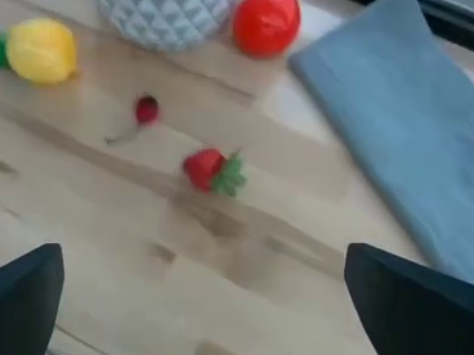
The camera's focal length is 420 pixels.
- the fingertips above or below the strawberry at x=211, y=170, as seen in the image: below
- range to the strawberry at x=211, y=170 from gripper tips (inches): 7.7
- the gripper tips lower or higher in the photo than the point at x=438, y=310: higher
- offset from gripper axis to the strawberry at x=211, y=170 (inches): 0.5 to the right; 1.5 down
